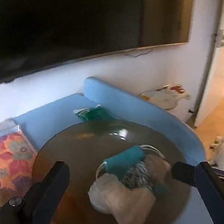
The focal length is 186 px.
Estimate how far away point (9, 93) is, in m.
0.440
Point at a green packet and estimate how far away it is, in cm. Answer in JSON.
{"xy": [96, 114], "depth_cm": 53.3}
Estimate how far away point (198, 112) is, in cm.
187.7
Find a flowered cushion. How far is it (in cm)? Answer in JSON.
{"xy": [5, 153], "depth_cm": 35.5}
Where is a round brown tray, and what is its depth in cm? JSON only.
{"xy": [72, 153], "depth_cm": 35.7}
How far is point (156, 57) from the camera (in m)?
0.940
